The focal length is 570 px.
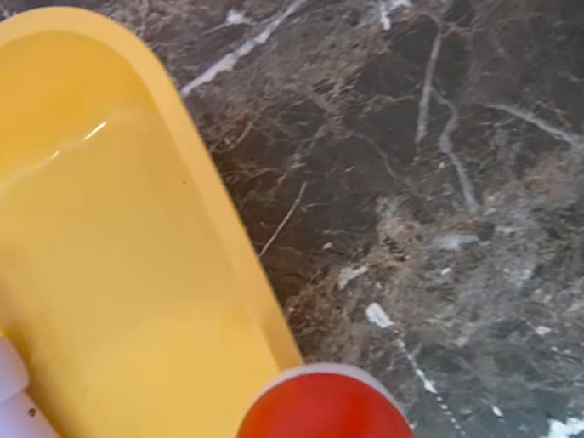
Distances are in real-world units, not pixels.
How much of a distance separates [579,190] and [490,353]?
66mm

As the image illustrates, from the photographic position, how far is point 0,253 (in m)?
0.259

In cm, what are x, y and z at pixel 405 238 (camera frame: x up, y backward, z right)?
(-0.7, -22.5, 4.2)

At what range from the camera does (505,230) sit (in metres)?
0.225

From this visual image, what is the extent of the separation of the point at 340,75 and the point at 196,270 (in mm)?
94

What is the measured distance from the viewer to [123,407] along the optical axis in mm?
235

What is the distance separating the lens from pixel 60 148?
0.261 metres

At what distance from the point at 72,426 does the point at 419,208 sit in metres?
0.169

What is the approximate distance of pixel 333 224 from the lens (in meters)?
0.226

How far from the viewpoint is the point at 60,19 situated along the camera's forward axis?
0.171 meters

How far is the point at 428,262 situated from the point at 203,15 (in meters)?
0.132

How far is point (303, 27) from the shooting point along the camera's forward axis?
0.776 feet

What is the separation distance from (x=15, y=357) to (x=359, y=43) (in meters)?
0.186

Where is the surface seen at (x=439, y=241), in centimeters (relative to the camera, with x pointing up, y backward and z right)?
(-0.8, -22.4, 5.5)

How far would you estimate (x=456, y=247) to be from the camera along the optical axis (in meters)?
0.224

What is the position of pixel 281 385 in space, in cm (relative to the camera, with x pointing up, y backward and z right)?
(-3.1, -11.7, -0.3)

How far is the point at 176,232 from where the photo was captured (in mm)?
234

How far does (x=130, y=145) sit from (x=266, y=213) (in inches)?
2.84
